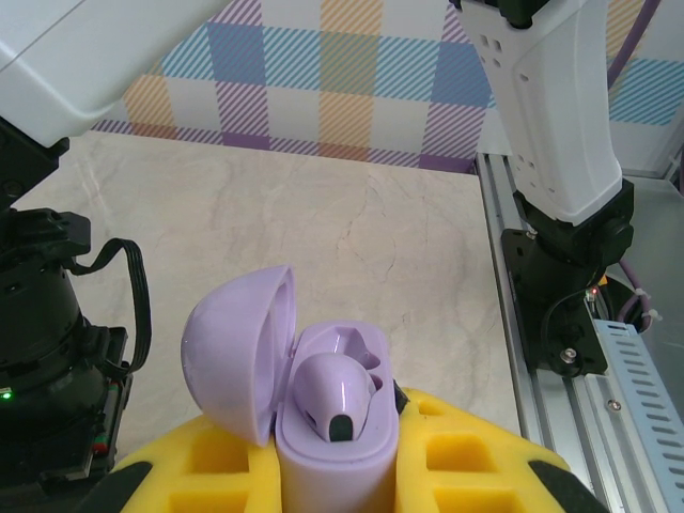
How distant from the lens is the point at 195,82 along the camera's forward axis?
0.696m

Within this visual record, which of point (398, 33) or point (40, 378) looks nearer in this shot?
point (40, 378)

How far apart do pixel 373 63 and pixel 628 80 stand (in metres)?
0.362

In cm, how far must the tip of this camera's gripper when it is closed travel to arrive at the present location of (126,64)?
13.1

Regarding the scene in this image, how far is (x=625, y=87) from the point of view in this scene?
0.591 m

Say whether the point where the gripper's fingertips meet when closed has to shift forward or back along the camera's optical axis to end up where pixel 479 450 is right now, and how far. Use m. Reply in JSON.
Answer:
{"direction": "back", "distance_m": 0.023}

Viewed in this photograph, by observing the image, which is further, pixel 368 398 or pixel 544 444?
pixel 544 444

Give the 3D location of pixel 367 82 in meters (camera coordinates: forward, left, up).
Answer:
(0.650, -0.048, 0.272)

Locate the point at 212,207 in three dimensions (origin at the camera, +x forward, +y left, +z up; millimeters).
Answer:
(545, 161, 65)

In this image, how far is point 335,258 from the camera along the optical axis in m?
0.480

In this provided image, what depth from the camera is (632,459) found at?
0.318m

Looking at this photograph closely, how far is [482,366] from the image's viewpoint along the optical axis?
1.236 ft

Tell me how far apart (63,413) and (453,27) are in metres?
0.624

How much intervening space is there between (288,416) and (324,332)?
0.030 meters

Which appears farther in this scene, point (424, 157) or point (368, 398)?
point (424, 157)

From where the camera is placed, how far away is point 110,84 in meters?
0.140

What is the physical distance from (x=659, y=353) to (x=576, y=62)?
0.319 m

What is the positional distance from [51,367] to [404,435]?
0.194 meters

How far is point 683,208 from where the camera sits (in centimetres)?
57.9

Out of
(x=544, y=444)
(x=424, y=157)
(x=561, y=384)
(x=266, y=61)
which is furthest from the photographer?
(x=424, y=157)

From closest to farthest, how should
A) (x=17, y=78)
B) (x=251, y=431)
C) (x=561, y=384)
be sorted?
1. (x=251, y=431)
2. (x=17, y=78)
3. (x=561, y=384)

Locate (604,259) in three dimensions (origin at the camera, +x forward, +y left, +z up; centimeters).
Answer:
(34.9, -22.5, -0.1)

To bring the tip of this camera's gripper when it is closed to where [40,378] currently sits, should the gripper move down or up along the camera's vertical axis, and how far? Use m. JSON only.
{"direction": "down", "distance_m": 0.022}

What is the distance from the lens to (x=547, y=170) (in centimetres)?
28.8

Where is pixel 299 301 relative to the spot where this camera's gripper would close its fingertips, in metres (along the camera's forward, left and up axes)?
(0.335, 0.038, -0.010)

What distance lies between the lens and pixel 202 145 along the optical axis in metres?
0.672

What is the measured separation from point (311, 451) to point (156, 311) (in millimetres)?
391
